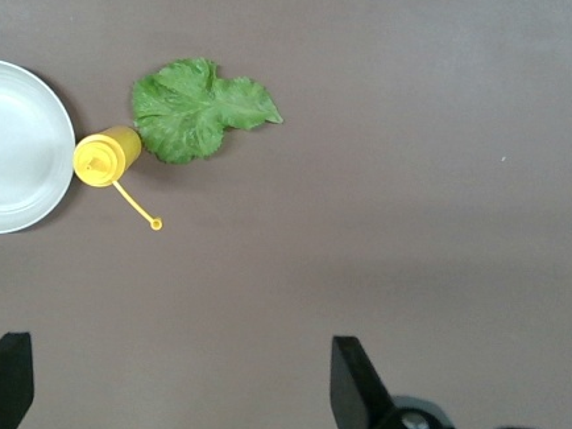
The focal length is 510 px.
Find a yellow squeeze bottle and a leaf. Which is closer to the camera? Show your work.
Yellow squeeze bottle: pixel (104, 153), depth: about 44.9 cm
Leaf: pixel (183, 106), depth: about 58.2 cm
Compare the depths: 44.9 < 58.2
Closer: yellow squeeze bottle
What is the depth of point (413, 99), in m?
0.599
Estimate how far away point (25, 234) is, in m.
0.613
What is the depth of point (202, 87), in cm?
57.4
